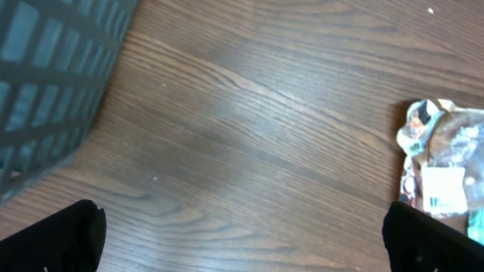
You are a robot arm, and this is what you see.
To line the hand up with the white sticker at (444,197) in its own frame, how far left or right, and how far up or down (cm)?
22.8 right / 13.9 down
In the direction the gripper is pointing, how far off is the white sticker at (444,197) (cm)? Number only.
16.3
